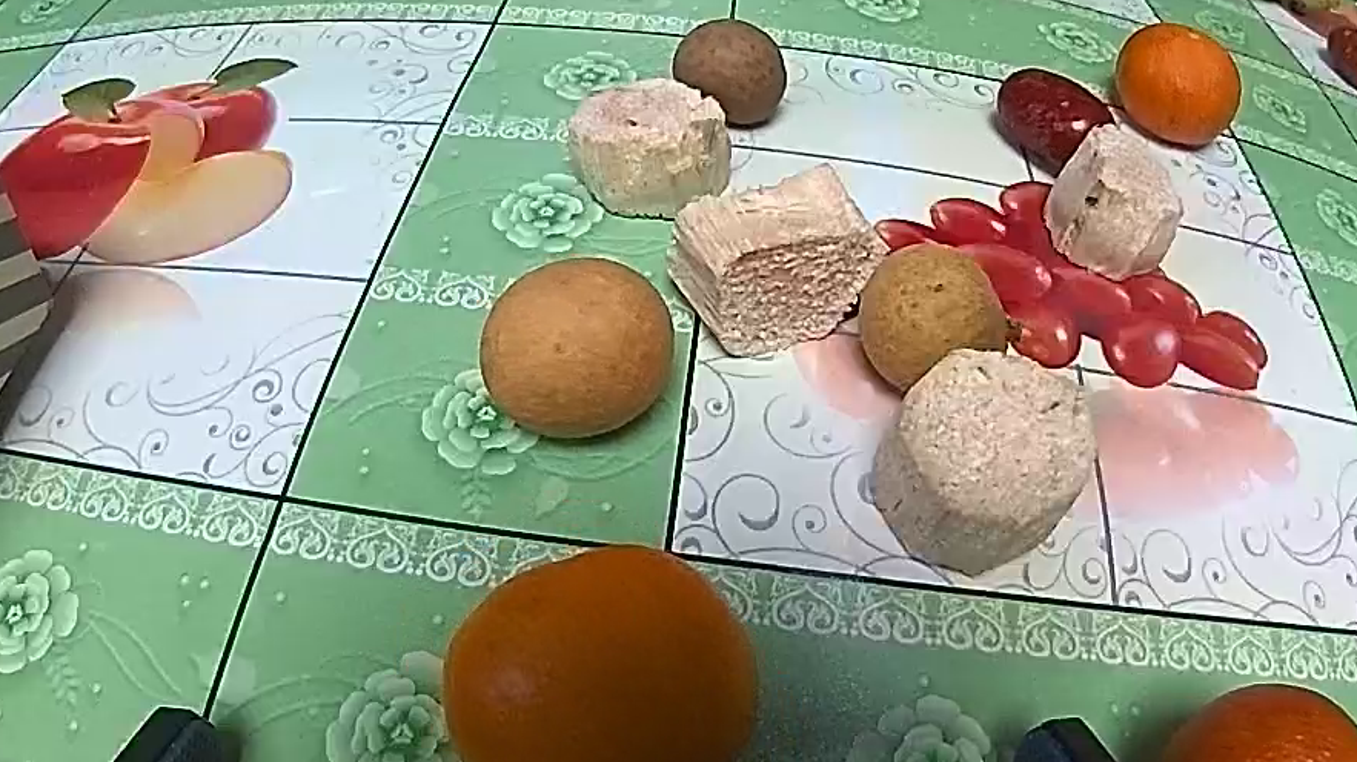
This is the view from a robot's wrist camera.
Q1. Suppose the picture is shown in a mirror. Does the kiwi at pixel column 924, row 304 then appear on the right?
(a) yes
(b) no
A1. (b)

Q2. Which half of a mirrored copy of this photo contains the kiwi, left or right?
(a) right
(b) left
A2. (b)

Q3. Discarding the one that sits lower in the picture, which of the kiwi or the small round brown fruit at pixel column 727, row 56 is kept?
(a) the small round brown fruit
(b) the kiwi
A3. (a)

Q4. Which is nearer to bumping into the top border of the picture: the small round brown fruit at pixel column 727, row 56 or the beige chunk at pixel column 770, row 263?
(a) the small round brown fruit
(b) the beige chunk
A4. (a)

